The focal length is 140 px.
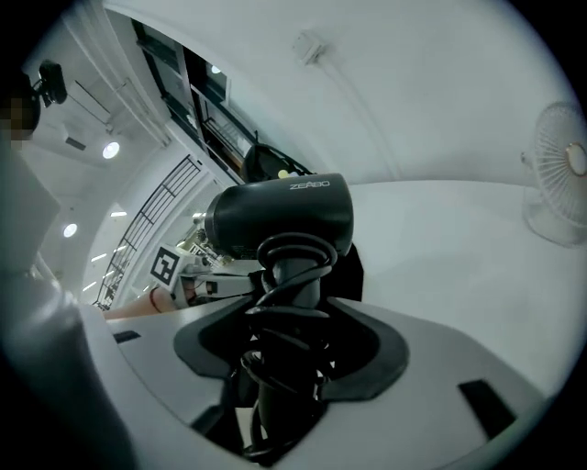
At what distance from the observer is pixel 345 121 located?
38.6 centimetres

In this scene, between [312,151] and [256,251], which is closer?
[256,251]

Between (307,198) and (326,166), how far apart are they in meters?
0.621

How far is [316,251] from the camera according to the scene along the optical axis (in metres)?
0.097

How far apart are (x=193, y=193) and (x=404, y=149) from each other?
4.697 meters

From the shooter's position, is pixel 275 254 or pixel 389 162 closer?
pixel 275 254

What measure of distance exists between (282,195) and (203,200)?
4726mm

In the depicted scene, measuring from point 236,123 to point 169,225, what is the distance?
3982 millimetres

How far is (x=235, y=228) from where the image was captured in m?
0.107

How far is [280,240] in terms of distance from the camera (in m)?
0.100

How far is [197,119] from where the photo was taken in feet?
5.326

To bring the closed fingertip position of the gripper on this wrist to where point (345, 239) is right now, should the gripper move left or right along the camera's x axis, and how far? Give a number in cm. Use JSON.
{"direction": "right", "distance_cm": 4.8}

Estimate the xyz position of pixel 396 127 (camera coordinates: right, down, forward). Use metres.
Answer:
(0.301, -0.292, 0.280)

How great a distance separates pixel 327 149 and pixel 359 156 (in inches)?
5.64

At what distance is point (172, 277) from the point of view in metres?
0.173

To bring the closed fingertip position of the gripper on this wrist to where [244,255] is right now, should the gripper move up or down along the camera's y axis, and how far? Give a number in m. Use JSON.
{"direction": "up", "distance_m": 0.032}

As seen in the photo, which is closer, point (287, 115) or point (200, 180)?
point (287, 115)

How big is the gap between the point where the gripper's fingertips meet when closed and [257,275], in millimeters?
135

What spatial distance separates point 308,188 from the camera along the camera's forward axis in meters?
0.103

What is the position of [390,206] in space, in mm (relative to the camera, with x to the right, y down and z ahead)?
(278, -67, 334)

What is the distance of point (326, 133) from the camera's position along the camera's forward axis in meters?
0.479

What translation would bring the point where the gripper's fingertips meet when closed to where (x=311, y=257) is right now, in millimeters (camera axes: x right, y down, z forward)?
(22, -33, -8)

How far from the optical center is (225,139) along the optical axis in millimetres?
1859

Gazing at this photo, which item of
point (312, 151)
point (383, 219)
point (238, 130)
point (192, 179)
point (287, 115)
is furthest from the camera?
point (192, 179)

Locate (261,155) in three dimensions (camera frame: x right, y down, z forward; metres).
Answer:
(-0.141, -0.369, 0.630)

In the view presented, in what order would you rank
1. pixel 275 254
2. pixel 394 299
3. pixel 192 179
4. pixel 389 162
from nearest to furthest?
pixel 275 254, pixel 394 299, pixel 389 162, pixel 192 179

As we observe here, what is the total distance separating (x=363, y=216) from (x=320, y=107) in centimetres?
41.3
